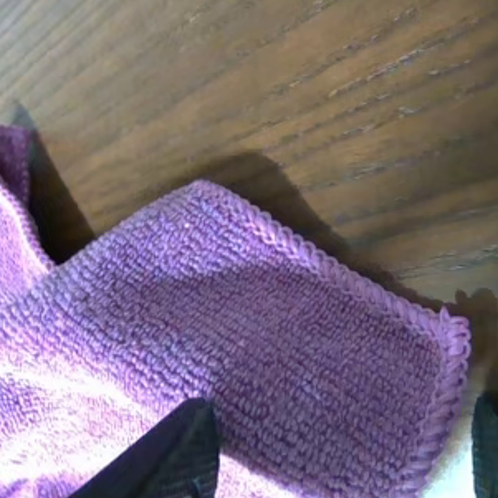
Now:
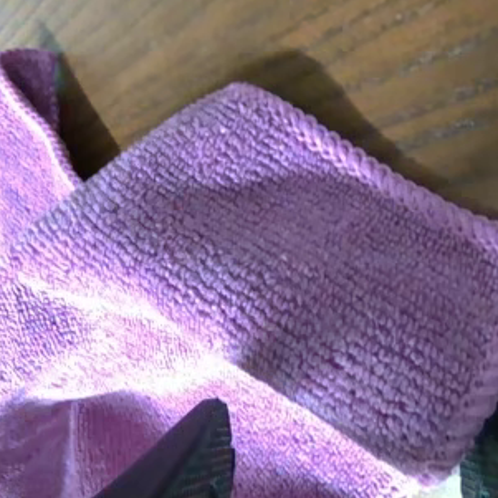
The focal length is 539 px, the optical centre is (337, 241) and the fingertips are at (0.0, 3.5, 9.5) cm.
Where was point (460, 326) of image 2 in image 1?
[397, 405]
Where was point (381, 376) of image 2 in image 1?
[328, 453]
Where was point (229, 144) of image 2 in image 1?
[192, 238]
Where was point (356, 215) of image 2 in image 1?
[307, 303]
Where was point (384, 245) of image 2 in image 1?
[331, 331]
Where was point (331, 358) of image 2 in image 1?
[284, 437]
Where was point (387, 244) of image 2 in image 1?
[334, 330]
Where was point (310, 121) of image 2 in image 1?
[265, 217]
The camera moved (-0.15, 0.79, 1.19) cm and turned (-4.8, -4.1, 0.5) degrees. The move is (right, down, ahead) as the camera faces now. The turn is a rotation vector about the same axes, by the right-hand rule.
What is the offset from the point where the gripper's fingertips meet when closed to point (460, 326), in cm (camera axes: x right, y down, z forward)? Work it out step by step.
Match in image 1: (397, 405)
Lens distortion: small
Without the rotation = (397, 405) rotated by (4.8, 4.1, -0.5) degrees = (436, 358)
Parallax in y = 358 - 326 = 32 px
Pixels from centre = 358 - 241 = 117 px
Depth = (focal length * move down - pixels from centre * move ahead) / parallax = (539 * 0.79 - 117 * 1.19) / 32 = (425.81 - 139.23) / 32 = 286.58 / 32 = 9.0 cm
Right of the camera = (x - centre x) * depth / focal length = (460 - 337) * 9.0 / 539 = 2.1 cm
Down from the camera = (y - centre y) * depth / focal length = (326 - 241) * 9.0 / 539 = 1.4 cm
From the fingertips = (right, down, depth) - fingertips = (2.1, 1.4, 9.0) - (0.0, 3.5, 9.5) = (2.1, -2.1, -0.5) cm
Between the fingers? no
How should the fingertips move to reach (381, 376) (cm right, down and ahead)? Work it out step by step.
Match in image 1: (328, 453)
Lens distortion: small
Without the rotation = (328, 453) rotated by (4.8, 4.1, -0.5) degrees = (368, 403)
Parallax in y = 403 - 376 = 27 px
Pixels from centre = 403 - 241 = 162 px
Depth = (focal length * move down - pixels from centre * move ahead) / parallax = (539 * 0.79 - 162 * 1.19) / 27 = (425.81 - 192.78) / 27 = 233.03 / 27 = 8.6 cm
Right of the camera = (x - centre x) * depth / focal length = (381 - 337) * 8.6 / 539 = 0.7 cm
Down from the camera = (y - centre y) * depth / focal length = (376 - 241) * 8.6 / 539 = 2.2 cm
From the fingertips = (right, down, depth) - fingertips = (0.7, 2.2, 8.6) - (0.0, 3.5, 9.5) = (0.7, -1.3, -0.9) cm
Between the fingers? maybe
